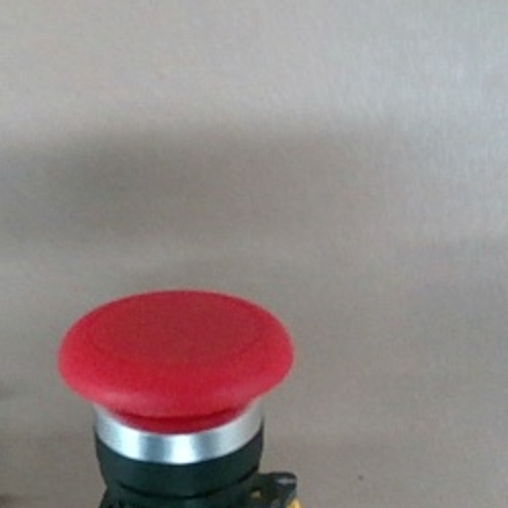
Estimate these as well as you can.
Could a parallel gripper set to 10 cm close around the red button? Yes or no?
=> yes
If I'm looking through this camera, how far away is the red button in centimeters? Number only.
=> 14
